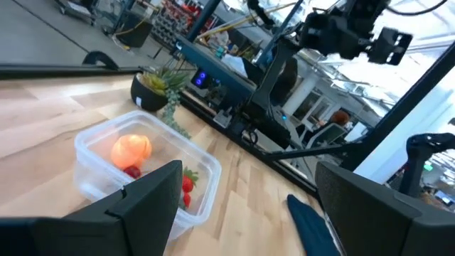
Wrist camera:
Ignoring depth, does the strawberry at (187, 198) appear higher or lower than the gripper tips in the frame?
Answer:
Lower.
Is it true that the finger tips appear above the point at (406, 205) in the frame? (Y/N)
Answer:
Y.
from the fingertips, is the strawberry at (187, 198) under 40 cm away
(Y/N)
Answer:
Y.
